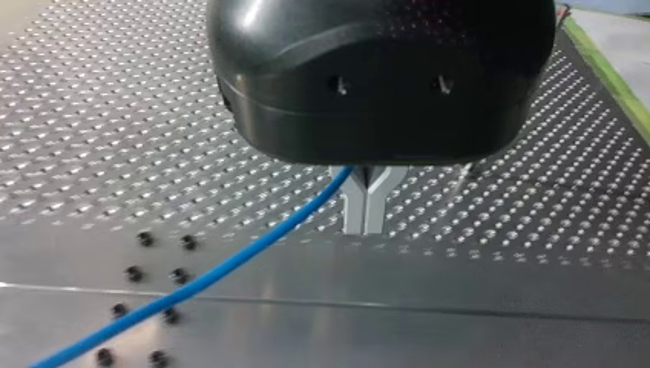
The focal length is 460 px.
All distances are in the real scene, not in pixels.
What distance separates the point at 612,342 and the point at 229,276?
0.284 m

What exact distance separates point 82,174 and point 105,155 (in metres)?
0.028

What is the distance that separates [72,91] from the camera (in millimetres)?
452

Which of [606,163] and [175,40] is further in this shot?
[175,40]

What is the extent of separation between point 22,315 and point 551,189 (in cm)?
45.2

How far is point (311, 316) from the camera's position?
317 millimetres

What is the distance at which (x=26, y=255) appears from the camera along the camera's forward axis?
315 millimetres

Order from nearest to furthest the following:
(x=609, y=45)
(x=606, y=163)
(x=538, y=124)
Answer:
(x=606, y=163) → (x=538, y=124) → (x=609, y=45)

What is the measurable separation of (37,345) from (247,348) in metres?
0.121

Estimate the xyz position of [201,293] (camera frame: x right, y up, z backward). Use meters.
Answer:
(-0.087, -0.065, -0.316)

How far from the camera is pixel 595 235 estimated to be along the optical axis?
0.425 m

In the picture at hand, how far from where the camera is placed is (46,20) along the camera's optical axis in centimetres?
53.9

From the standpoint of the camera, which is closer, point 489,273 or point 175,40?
point 489,273

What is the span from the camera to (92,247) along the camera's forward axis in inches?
12.93

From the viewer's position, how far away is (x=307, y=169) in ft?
1.398

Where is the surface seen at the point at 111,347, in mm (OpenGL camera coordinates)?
(-131, -89, -280)

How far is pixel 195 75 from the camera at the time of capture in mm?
507
